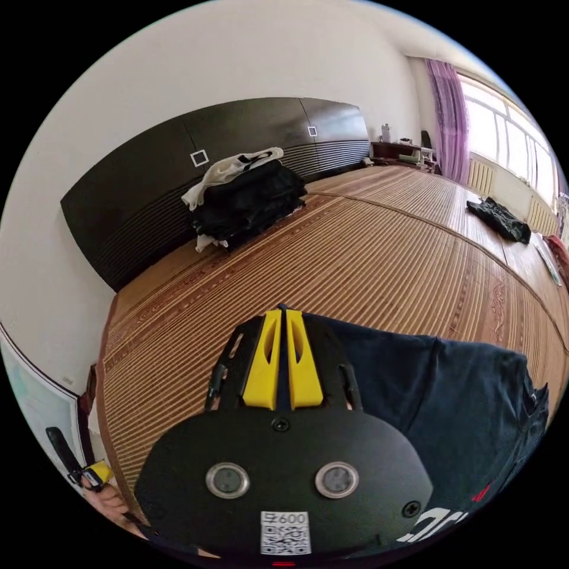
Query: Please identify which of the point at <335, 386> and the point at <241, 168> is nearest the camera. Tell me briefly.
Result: The point at <335, 386> sits closer.
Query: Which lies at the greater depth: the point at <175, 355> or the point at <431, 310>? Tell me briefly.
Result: The more distant is the point at <175, 355>.
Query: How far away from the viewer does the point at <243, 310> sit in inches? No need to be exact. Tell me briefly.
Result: The point at <243, 310> sits about 13 inches away.
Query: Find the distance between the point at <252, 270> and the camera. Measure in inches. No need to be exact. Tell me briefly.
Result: Maybe 16 inches.
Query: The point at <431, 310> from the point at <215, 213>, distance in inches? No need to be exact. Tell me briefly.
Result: The distance is about 21 inches.
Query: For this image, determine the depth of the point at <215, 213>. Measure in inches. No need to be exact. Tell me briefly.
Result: Somewhere near 15 inches.
